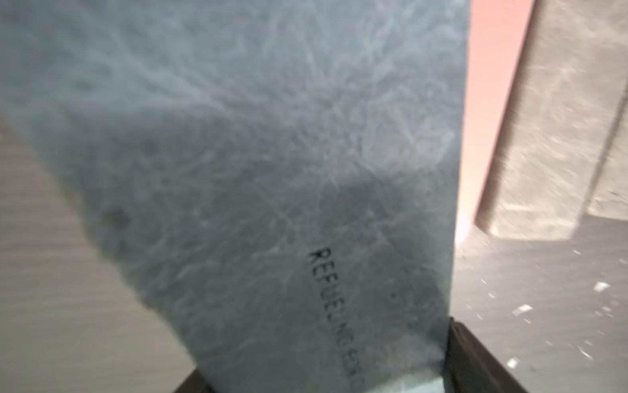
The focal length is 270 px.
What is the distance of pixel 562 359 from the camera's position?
239 mm

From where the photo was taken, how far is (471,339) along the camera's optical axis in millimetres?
80

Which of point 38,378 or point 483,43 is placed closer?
point 483,43

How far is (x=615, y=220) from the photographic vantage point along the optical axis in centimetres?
19.4

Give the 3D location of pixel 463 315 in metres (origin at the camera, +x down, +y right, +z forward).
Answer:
(0.098, 0.132, 0.223)

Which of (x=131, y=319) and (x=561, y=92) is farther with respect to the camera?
(x=131, y=319)

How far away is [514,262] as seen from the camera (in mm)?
206

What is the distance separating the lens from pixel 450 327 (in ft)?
0.28

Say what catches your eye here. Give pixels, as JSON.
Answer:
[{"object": "slate-blue case", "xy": [244, 145]}]

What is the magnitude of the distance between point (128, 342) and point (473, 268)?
28.2 centimetres

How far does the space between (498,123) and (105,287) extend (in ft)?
0.93

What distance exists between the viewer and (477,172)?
0.489 feet

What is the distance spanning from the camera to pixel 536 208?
155mm

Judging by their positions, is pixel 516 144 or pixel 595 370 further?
pixel 595 370

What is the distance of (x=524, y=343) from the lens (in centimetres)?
23.3

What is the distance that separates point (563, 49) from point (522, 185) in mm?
72

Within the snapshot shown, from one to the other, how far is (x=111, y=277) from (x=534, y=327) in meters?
0.35

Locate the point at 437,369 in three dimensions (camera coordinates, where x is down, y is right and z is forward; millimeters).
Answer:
(50, 38, 79)
